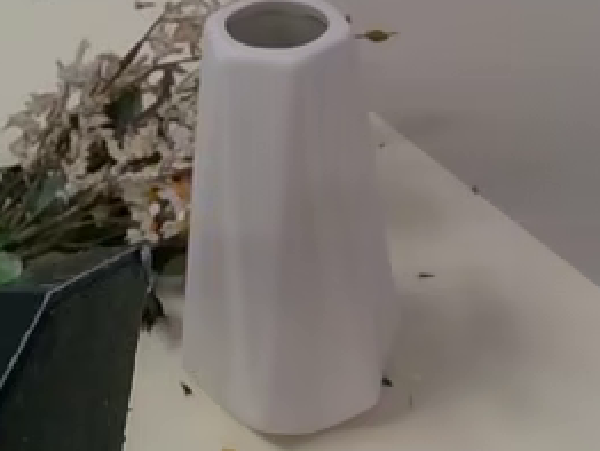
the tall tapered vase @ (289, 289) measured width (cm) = 6.0
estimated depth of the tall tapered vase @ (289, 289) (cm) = 27.9
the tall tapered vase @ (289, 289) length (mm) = 144
